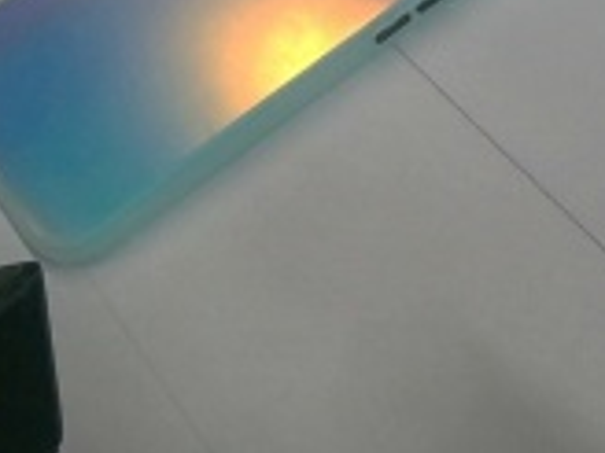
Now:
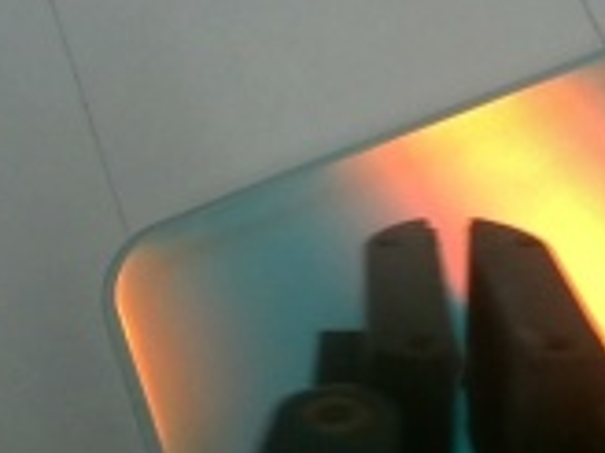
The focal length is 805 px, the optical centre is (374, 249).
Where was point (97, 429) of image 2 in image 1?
out of view
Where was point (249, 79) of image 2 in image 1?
out of view
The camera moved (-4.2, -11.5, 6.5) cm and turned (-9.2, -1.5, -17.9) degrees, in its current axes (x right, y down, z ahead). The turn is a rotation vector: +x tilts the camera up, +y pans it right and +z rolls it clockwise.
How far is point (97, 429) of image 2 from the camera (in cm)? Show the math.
In image 1: out of view, so can't triangulate
Depth by eye: about 13.3 cm
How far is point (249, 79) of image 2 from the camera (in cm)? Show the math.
In image 1: out of view, so can't triangulate
Depth by eye: about 14.7 cm
